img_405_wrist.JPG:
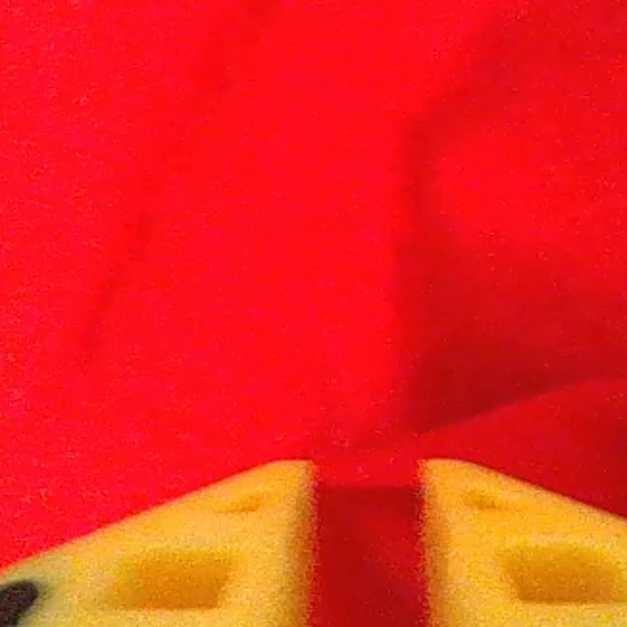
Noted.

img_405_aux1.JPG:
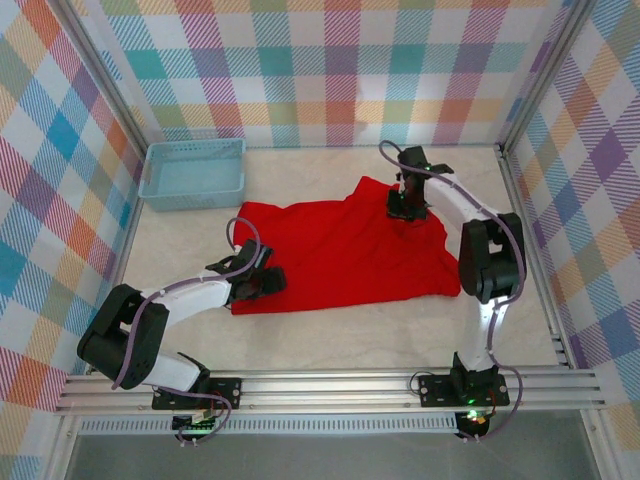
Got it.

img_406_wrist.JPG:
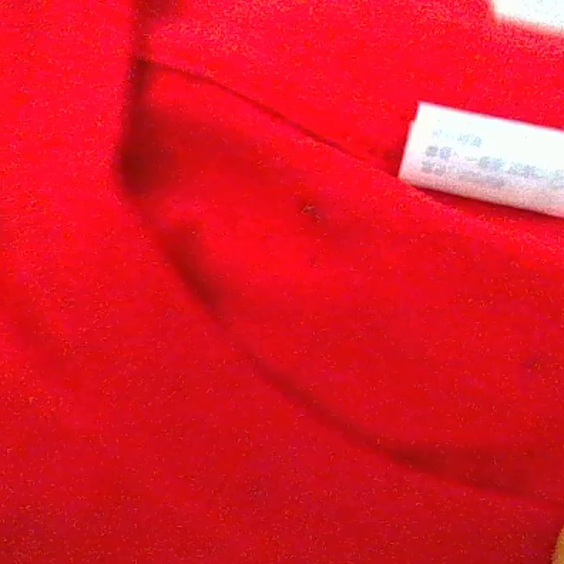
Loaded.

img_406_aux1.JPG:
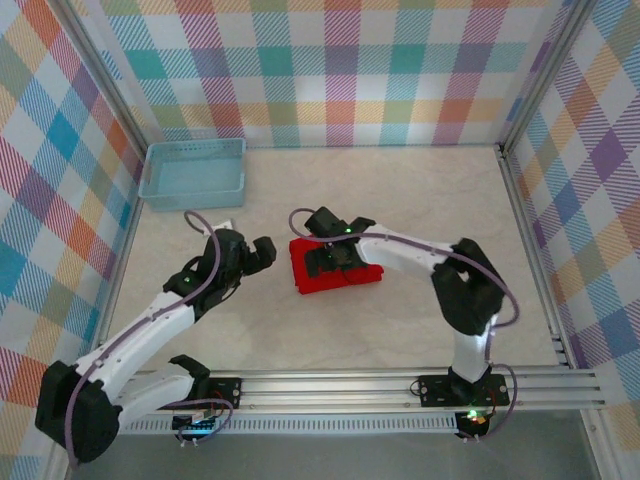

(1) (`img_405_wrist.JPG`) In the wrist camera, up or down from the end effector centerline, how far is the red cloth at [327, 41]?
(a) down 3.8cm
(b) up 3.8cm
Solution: b
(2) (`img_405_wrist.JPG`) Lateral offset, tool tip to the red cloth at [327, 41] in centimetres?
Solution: left 0.7cm
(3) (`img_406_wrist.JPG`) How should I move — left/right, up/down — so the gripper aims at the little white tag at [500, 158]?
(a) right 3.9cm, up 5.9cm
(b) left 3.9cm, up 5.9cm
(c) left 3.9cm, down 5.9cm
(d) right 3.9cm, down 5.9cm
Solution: a
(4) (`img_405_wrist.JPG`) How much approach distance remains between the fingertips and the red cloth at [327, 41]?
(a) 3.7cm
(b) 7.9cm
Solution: b
